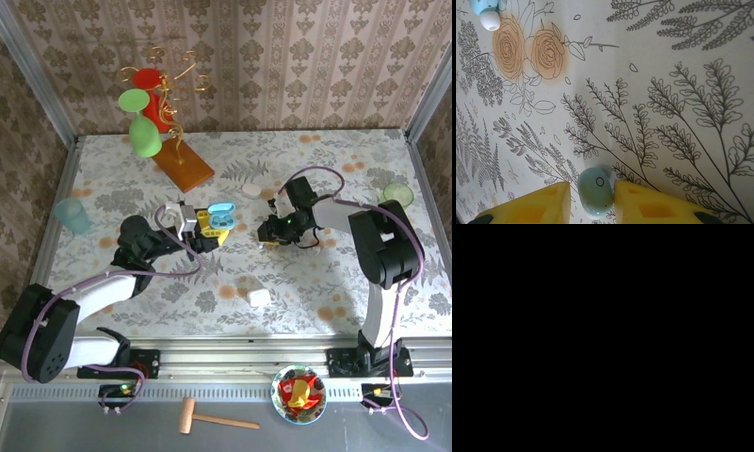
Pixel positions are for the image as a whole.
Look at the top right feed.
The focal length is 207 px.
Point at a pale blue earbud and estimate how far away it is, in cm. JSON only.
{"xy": [596, 191], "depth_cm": 9.3}
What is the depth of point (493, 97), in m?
0.17
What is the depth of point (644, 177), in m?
0.09
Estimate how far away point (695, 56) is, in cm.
6.5
